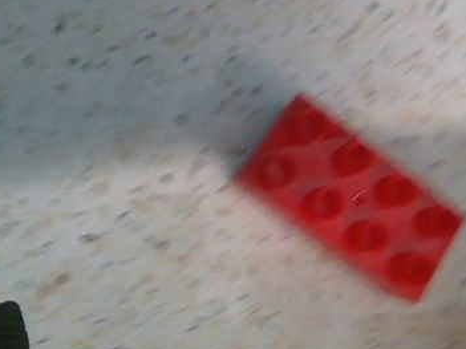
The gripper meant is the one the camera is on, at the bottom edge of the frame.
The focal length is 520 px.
Q1. What is the Euclidean distance from the gripper fingertips to the red brick located at (353, 195)? Tell me briefly.
A1. It's 0.066 metres.

